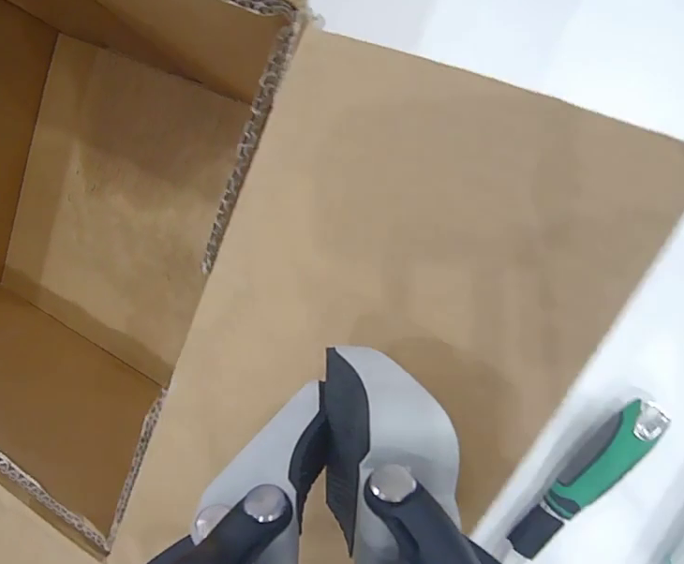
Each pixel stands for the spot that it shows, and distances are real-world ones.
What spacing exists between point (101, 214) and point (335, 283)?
1.011 feet

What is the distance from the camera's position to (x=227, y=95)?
337 mm

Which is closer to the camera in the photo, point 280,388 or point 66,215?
point 280,388

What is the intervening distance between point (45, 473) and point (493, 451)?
22.8 cm

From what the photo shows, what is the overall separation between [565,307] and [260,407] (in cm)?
10.4

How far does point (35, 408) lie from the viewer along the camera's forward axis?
27.2 cm

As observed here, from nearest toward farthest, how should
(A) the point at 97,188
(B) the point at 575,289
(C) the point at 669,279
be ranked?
(B) the point at 575,289 < (C) the point at 669,279 < (A) the point at 97,188

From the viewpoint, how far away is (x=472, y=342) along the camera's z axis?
138 millimetres

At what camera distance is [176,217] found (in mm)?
358

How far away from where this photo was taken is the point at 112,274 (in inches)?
14.81

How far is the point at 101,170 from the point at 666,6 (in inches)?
15.67

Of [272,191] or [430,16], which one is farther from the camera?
[430,16]

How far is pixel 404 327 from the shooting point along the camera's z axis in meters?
0.14

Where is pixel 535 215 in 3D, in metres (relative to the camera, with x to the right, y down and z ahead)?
(0.056, -0.019, 0.132)

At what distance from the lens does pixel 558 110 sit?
0.429 feet

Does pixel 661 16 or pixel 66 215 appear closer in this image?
pixel 661 16

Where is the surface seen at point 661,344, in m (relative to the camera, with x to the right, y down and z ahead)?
(0.189, 0.036, 0.256)

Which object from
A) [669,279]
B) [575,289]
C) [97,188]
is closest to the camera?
[575,289]

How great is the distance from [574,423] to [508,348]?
0.18m

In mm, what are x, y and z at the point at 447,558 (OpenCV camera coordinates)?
(16, 43, 64)

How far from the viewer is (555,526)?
10.33 inches

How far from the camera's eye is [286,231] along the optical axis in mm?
151

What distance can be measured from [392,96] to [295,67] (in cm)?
3.4
